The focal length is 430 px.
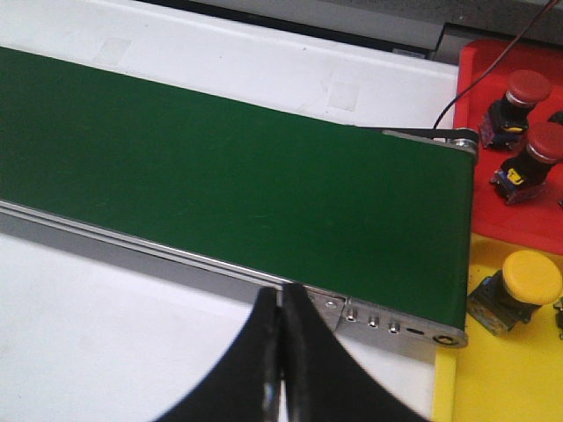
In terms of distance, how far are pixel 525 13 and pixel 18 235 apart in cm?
52.5

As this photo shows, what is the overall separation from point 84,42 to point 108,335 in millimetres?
366

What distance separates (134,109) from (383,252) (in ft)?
0.79

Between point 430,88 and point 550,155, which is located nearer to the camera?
point 550,155

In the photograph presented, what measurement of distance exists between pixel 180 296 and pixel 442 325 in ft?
0.66

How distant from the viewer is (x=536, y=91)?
0.38 m

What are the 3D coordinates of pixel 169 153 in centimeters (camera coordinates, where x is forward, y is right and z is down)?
(35.1, -8.8, -3.8)

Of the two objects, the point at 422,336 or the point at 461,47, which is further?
the point at 461,47

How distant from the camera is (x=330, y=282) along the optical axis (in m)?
0.29

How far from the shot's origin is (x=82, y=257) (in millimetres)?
378

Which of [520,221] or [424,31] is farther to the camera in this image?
[424,31]

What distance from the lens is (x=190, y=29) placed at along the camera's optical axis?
0.54m

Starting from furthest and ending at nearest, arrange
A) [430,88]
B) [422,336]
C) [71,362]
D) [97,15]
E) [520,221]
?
[97,15], [430,88], [520,221], [71,362], [422,336]

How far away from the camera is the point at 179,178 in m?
0.34

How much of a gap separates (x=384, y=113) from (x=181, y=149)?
0.23 metres

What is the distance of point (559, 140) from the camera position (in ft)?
1.15

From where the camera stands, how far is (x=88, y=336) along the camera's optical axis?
1.122 feet

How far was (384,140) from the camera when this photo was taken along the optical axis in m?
0.36

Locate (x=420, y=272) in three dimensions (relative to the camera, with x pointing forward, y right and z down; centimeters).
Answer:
(29.8, 9.8, 4.9)

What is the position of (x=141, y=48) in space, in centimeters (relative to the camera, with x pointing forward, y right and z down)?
(52.5, -16.5, -18.3)

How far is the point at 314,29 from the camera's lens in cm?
53.9

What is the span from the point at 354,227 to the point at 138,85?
0.23 m

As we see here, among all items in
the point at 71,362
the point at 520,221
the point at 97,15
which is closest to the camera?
the point at 71,362
